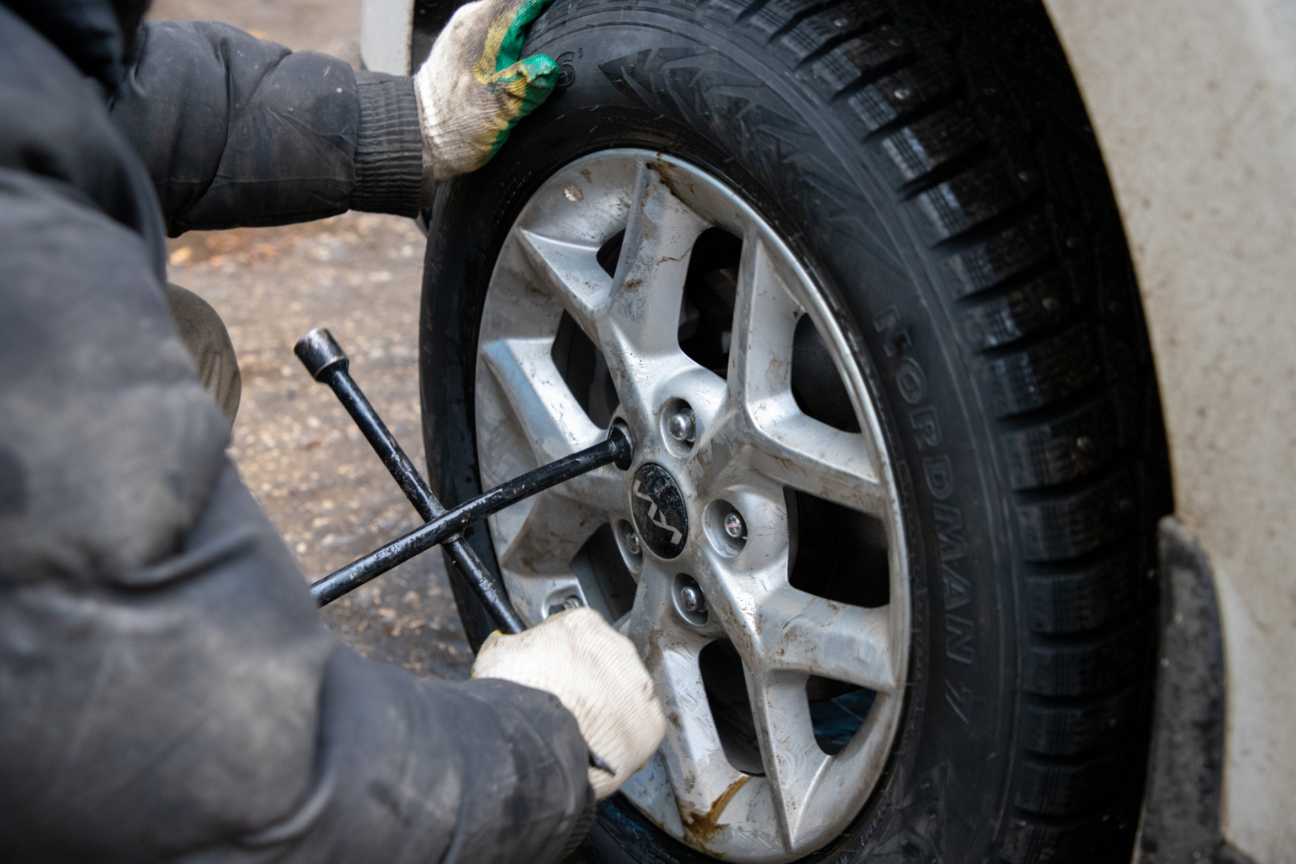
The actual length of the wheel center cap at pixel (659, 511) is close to 58 millimetres.
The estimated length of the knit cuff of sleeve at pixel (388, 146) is 90 millimetres.
